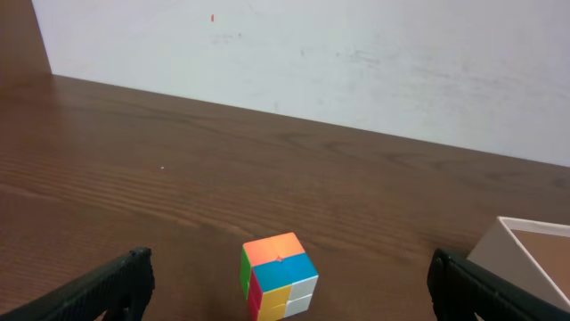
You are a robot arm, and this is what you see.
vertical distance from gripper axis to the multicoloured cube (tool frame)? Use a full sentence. The up/down move of the end effector in its own frame that lines it up with the multicoloured cube is 10.6 centimeters down.
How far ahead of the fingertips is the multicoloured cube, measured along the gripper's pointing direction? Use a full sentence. Moving straight along its axis, the tool tip reaches the level of the multicoloured cube after 9.1 centimeters.
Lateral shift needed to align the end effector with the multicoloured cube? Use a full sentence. The lateral shift required before the jaws line up with the multicoloured cube is 0.5 centimeters to the left.
